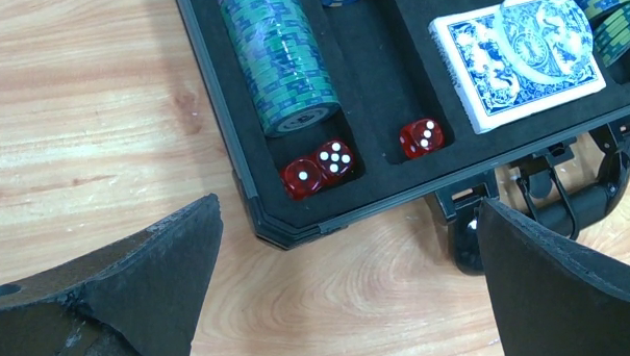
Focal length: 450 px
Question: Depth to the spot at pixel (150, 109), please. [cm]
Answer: ~26.0 cm

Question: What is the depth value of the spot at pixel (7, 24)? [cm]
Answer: ~25.8 cm

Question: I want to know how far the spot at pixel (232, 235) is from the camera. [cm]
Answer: ~25.2 cm

